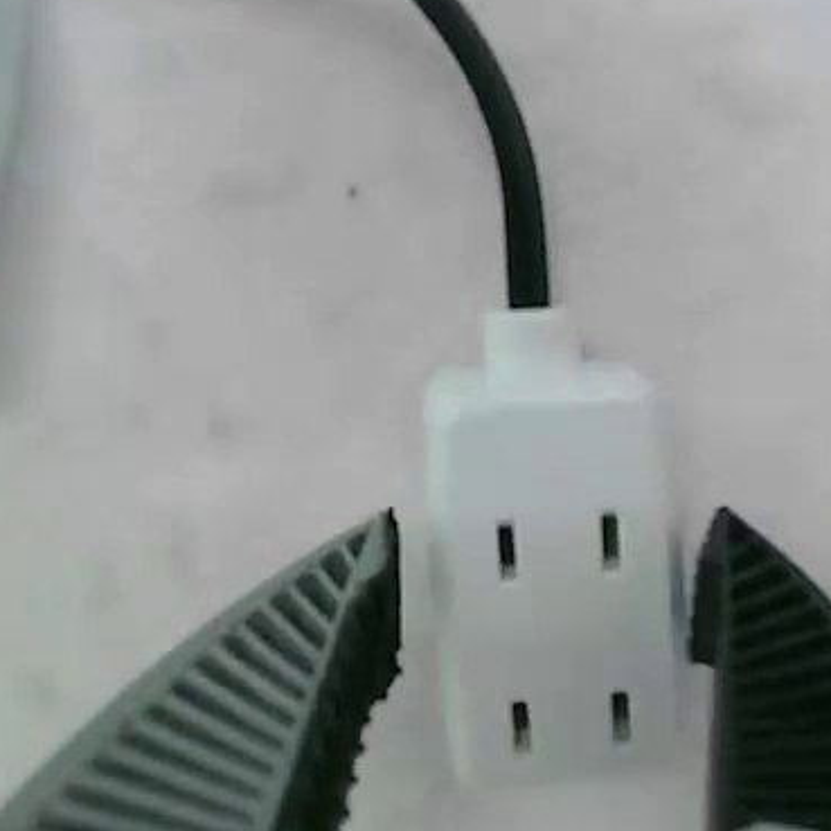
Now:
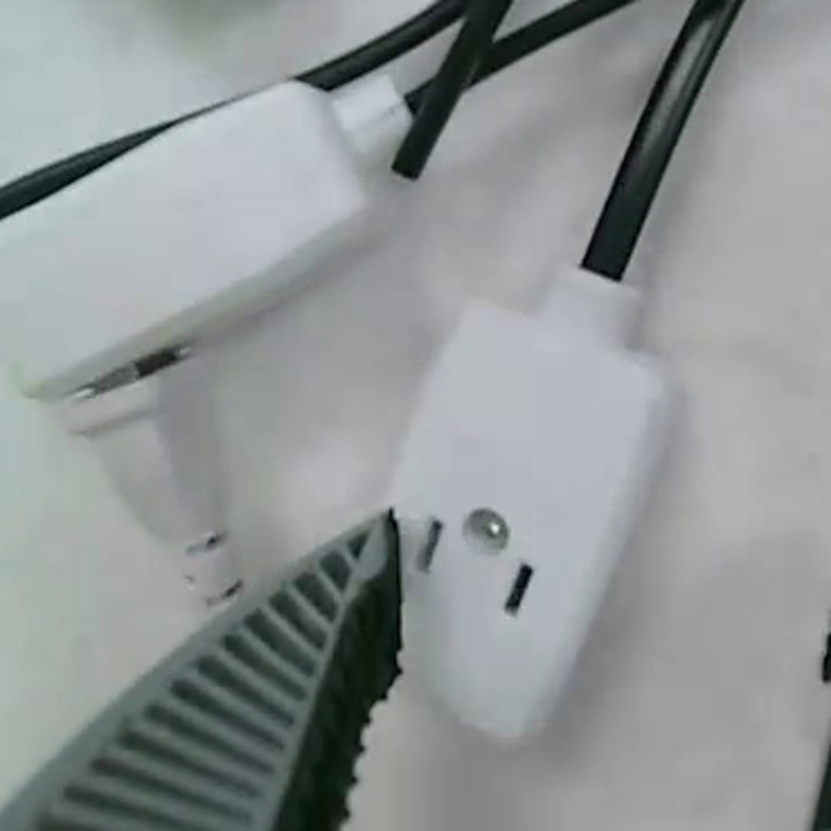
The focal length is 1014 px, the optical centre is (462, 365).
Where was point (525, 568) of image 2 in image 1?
out of view
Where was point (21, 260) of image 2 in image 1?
out of view
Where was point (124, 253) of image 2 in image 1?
out of view
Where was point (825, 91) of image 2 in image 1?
out of view
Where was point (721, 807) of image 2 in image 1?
[143, 419]
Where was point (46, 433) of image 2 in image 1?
out of view
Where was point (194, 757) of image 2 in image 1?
on the gripper
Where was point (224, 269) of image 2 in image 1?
out of view
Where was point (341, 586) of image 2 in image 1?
on the gripper
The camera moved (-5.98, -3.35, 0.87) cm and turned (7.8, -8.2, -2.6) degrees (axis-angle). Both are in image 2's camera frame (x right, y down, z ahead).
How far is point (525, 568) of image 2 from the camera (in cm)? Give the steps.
Same point in image 1: out of view, so can't triangulate
Estimated depth ≈ 11.9 cm
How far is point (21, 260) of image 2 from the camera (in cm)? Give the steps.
Same point in image 1: out of view, so can't triangulate
Estimated depth ≈ 12.3 cm
